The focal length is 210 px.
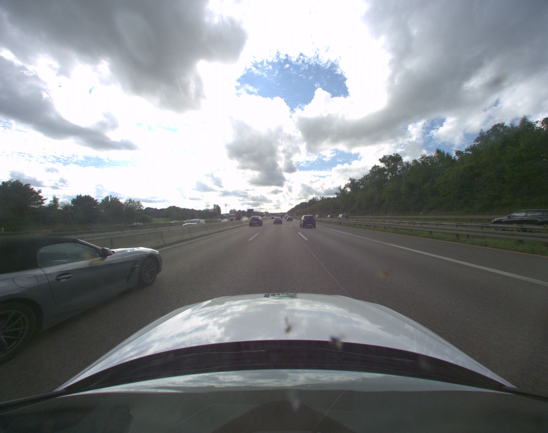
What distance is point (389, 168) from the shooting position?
68.7 meters

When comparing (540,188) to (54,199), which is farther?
(54,199)

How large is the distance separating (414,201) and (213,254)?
4340cm

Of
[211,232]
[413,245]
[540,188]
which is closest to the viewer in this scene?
[413,245]

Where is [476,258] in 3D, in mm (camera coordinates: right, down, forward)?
(6573, 1425, 6780)

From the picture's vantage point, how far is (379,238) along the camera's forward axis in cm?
1278

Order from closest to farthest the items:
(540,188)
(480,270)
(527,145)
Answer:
(480,270) < (540,188) < (527,145)

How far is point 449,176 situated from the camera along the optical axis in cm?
3286

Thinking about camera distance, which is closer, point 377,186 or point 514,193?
point 514,193

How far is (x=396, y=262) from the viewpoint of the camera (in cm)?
650

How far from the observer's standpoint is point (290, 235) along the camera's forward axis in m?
16.2

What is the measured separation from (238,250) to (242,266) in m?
3.03

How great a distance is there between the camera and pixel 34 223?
4050 centimetres

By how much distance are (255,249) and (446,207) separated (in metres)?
35.2

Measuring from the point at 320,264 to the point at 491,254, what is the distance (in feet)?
21.3

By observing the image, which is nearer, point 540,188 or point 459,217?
point 540,188

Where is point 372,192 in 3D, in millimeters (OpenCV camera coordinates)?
(28432, -6748, 61540)

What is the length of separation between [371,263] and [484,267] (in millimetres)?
2927

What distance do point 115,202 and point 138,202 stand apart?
28.6 feet

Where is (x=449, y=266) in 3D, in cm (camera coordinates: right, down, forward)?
(496, 145, 591)

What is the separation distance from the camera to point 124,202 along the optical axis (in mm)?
66719

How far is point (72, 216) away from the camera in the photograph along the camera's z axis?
48.5m

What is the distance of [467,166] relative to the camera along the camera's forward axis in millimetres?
30962
